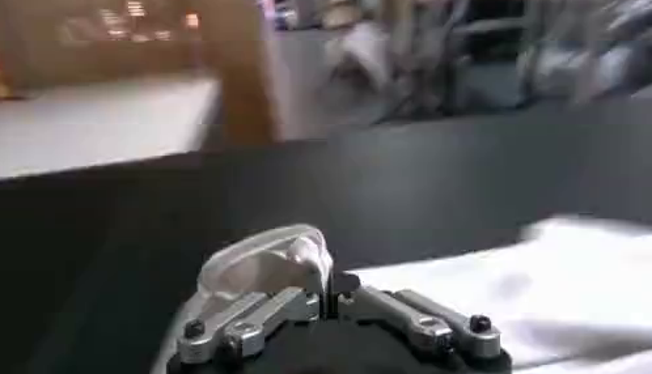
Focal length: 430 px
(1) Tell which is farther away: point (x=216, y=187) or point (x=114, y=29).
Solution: point (x=114, y=29)
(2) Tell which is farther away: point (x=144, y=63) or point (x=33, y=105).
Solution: point (x=144, y=63)
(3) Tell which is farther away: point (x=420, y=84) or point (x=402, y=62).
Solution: point (x=402, y=62)
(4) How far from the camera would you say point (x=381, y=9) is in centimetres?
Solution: 391.0 cm
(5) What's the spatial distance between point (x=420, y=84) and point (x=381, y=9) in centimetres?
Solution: 150.5 cm
